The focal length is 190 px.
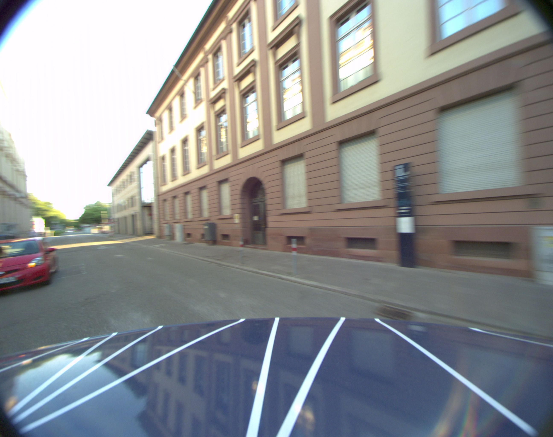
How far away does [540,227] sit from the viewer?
3818 mm

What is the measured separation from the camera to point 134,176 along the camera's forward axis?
2818 centimetres

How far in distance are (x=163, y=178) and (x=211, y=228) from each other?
11.5 meters

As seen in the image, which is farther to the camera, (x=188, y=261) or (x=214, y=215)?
(x=214, y=215)

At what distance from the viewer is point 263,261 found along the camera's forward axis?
7.82 meters

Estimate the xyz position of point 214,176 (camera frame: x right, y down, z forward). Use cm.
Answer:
(-404, -279, 1240)

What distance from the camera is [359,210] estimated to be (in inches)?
241

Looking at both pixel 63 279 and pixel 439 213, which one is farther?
pixel 63 279

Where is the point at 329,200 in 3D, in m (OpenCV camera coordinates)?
(1.83, -0.70, 6.92)

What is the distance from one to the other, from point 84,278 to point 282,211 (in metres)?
7.51

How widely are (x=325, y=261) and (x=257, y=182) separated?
214 inches

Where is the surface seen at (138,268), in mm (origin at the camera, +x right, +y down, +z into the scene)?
(-5608, 1942, 7863)

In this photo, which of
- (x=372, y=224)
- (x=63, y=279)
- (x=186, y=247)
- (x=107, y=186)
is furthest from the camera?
(x=107, y=186)

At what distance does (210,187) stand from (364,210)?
9910 mm

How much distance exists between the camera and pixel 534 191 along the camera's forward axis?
3861 mm

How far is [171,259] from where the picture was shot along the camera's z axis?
382 inches

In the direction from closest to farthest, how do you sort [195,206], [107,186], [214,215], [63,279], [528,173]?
[528,173], [63,279], [214,215], [195,206], [107,186]

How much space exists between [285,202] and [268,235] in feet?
5.93

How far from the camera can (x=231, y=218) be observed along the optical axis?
1125 cm

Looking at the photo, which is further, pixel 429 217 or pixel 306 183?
pixel 306 183

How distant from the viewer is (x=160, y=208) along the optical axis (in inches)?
801

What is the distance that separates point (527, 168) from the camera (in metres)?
3.88

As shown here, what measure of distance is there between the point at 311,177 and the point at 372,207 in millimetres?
2554
